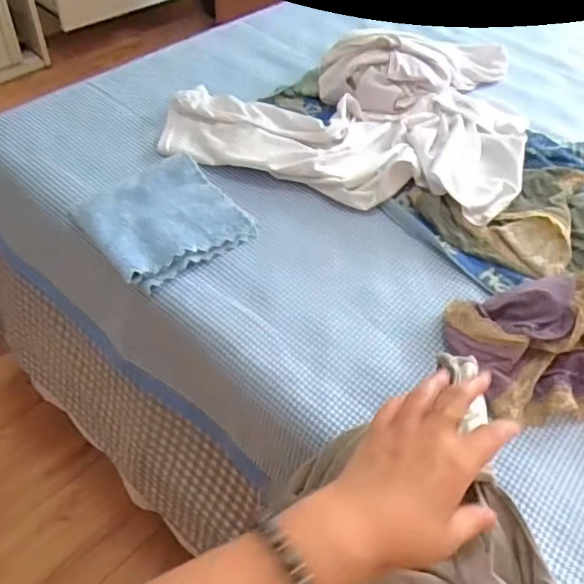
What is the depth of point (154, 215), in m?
0.575
